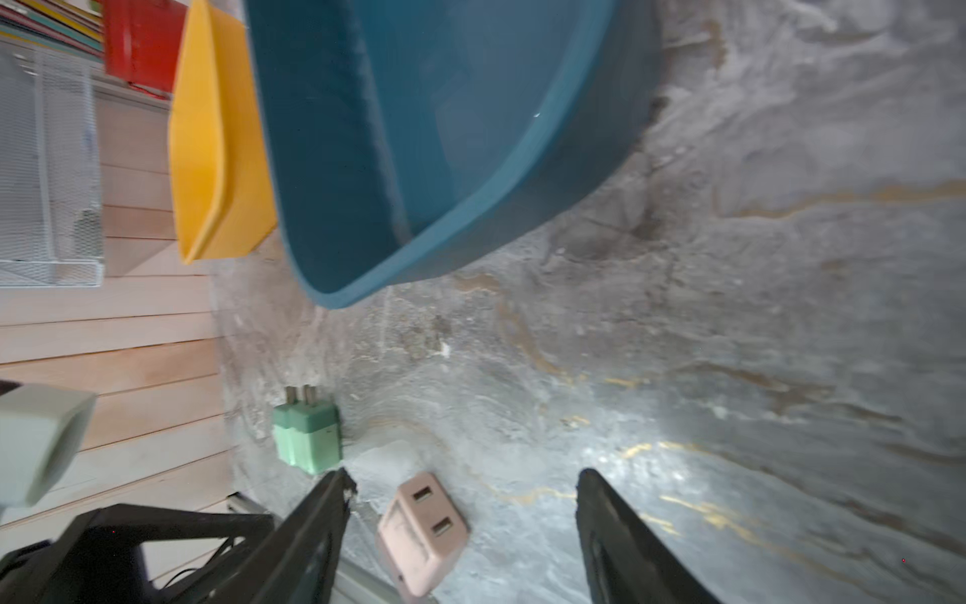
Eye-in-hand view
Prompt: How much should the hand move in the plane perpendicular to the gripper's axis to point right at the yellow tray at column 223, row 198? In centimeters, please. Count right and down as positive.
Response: (-19.1, -3.5)

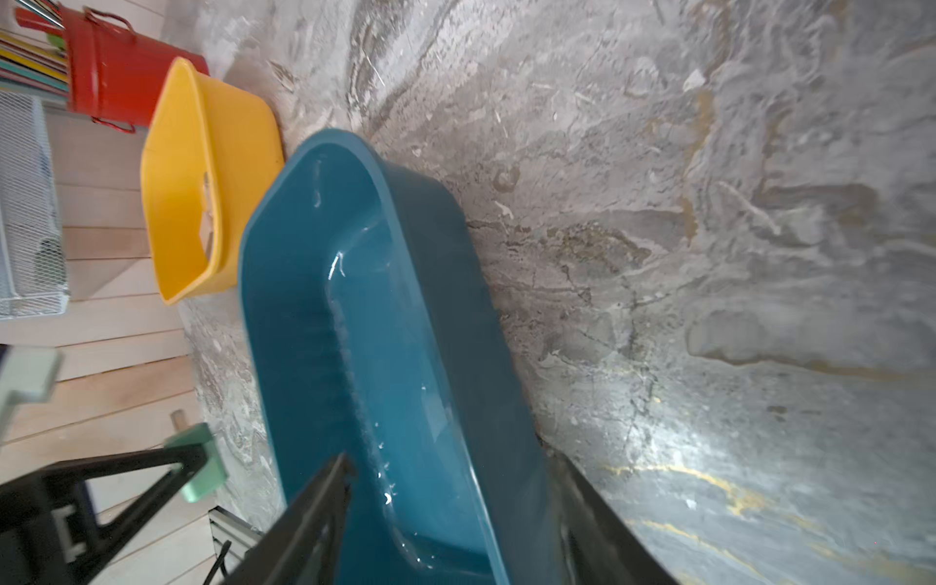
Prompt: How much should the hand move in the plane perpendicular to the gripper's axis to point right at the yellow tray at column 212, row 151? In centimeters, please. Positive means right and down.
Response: (-17.7, -6.5)

